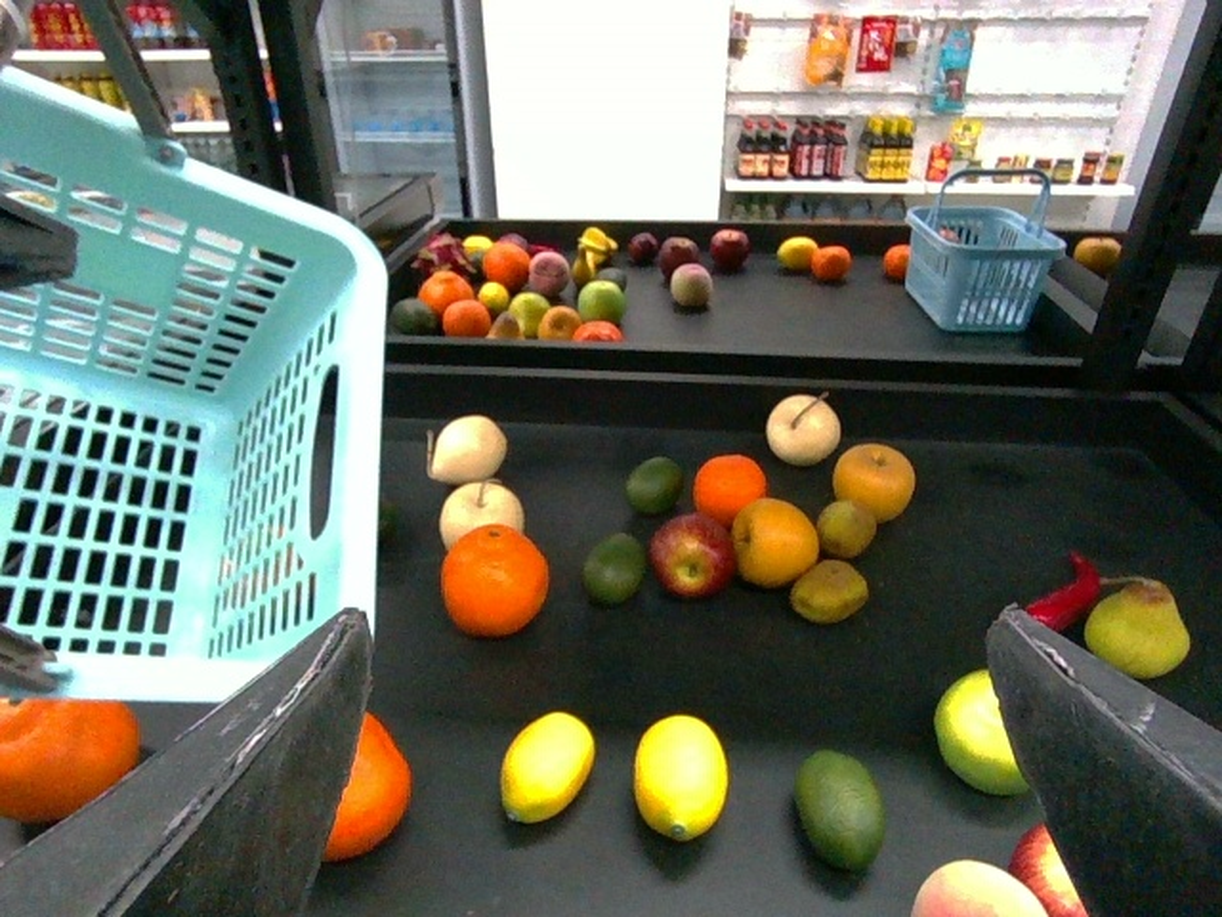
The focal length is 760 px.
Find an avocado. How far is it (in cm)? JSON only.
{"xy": [839, 812], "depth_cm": 49.8}
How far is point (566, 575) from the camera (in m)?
0.765
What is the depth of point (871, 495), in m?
0.837
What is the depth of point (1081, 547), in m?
0.807
